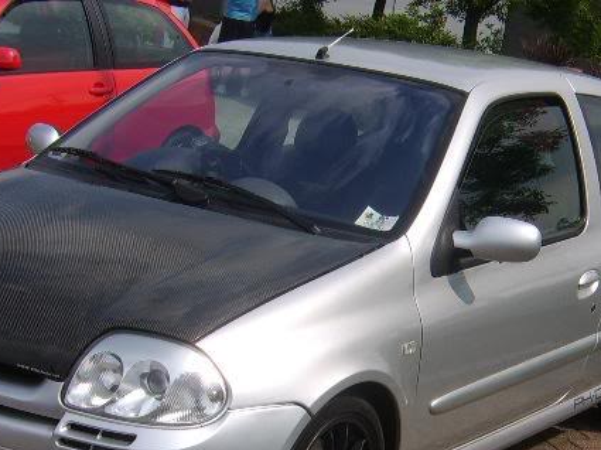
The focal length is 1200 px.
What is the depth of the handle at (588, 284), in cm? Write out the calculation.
Opposite edges: (588, 270), (588, 297)
Actual size ≈ 9.1 cm
Size in pixels = 297 - 270 = 27 px
Distance = focal length × actual size / size in pixels = 1200 × 9.1 / 27 = 404.4 cm
